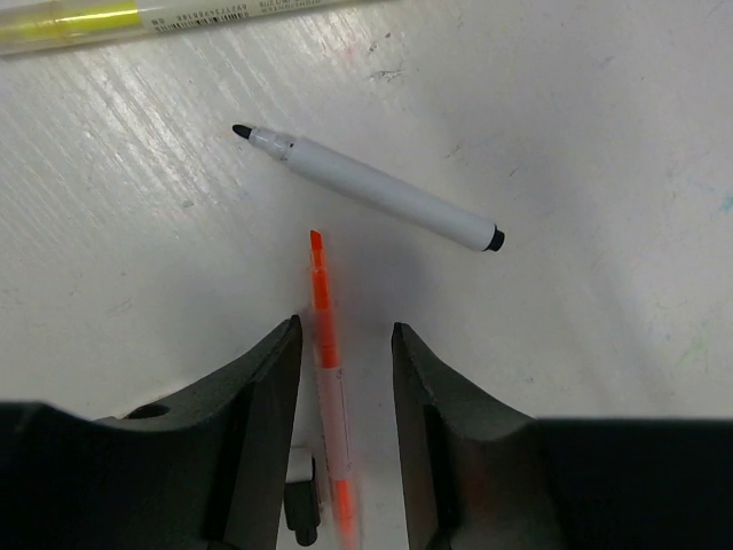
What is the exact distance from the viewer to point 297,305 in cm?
15.0

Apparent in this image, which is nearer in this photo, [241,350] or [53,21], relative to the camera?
[53,21]

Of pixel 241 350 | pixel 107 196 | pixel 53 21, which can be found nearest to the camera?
pixel 53 21

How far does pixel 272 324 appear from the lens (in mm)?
152

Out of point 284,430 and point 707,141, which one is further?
point 707,141

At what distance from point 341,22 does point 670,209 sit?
124 millimetres

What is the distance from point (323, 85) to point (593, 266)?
109 millimetres

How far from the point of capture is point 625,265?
0.516 feet

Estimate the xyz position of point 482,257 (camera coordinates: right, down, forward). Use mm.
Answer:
(40, -7, 151)

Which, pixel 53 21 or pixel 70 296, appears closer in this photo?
pixel 53 21

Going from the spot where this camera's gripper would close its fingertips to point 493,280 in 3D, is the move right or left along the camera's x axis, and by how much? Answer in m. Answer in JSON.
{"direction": "right", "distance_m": 0.050}

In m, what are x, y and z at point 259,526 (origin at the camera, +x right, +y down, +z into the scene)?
(-0.022, 0.051, 0.092)

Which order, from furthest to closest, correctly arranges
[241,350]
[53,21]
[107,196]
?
1. [241,350]
2. [107,196]
3. [53,21]

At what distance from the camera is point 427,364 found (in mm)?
103

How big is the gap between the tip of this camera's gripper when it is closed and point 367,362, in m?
0.018

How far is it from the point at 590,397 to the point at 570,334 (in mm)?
31

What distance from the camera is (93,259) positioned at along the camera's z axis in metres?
0.139

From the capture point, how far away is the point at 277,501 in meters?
0.111

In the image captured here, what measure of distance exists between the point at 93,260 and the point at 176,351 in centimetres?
3.9

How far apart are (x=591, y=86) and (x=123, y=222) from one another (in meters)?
0.149

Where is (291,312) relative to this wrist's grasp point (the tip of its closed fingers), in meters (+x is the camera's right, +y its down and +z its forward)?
(-0.019, -0.006, 0.002)

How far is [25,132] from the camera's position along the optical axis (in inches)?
4.94

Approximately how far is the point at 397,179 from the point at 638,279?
9.5 cm

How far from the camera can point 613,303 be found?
6.37 inches

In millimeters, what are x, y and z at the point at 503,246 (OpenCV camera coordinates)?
(46, -10, 150)

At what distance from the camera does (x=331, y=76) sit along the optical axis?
128 millimetres

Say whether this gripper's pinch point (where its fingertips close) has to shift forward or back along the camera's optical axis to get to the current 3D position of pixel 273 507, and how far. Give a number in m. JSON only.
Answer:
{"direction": "back", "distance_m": 0.044}
